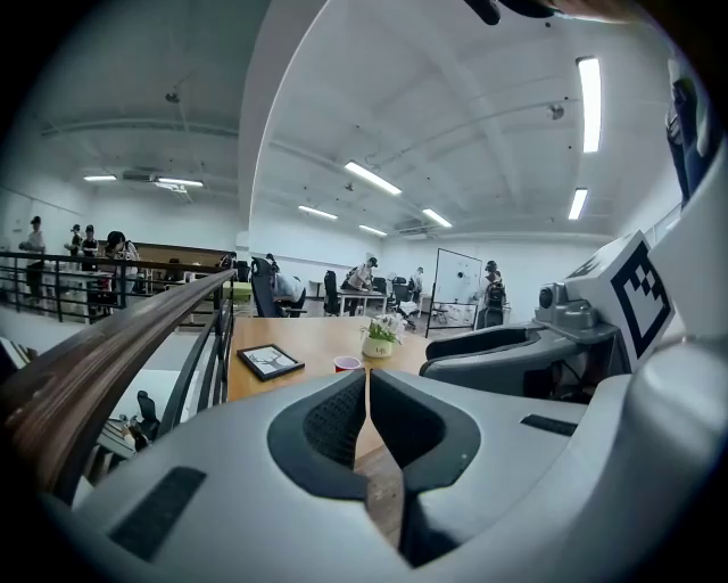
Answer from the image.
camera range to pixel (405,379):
87 millimetres
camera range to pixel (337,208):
5672 millimetres
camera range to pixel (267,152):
2818 millimetres
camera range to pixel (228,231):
4321 millimetres
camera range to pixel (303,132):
2453 millimetres
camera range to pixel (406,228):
6239 millimetres
